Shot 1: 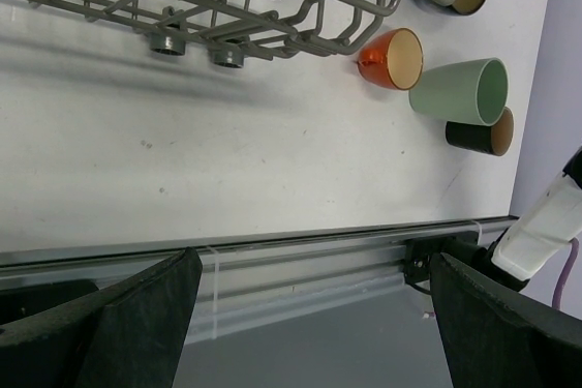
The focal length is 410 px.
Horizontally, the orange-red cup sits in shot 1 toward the right.
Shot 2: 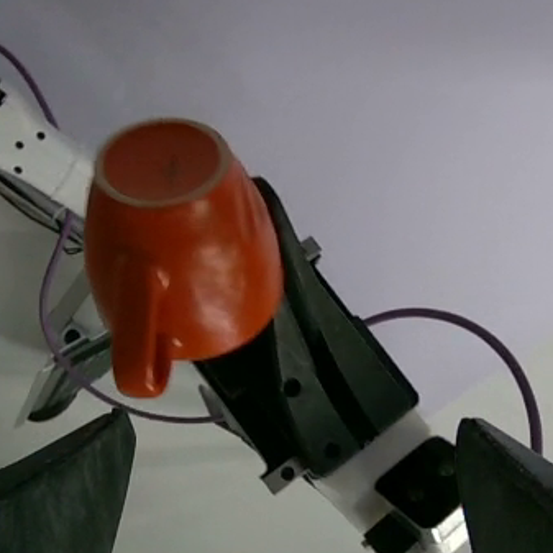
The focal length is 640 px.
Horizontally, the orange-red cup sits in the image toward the left.
